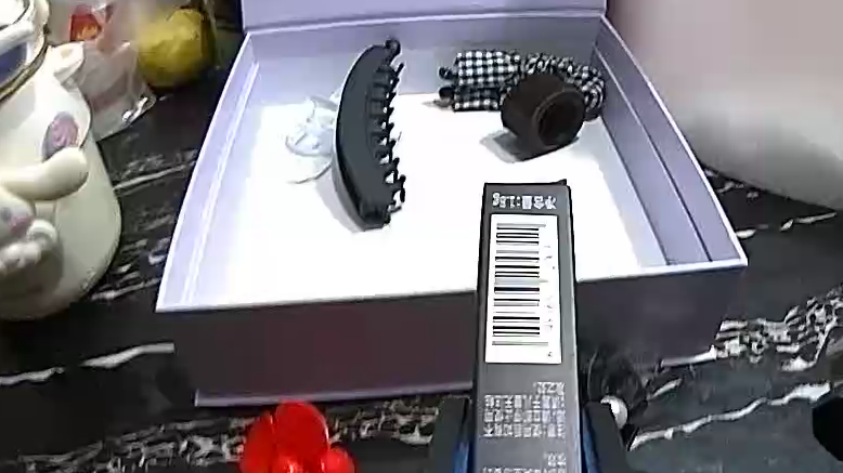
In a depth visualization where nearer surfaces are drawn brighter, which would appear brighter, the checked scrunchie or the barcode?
the barcode
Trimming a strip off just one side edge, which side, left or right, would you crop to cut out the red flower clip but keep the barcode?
left
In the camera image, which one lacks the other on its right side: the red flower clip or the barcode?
the barcode
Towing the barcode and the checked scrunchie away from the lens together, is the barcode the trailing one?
yes
